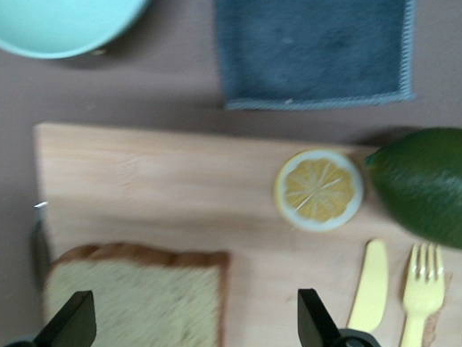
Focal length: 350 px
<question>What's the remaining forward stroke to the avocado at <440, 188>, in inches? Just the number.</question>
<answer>0.5</answer>
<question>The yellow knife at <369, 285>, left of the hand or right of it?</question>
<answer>right</answer>
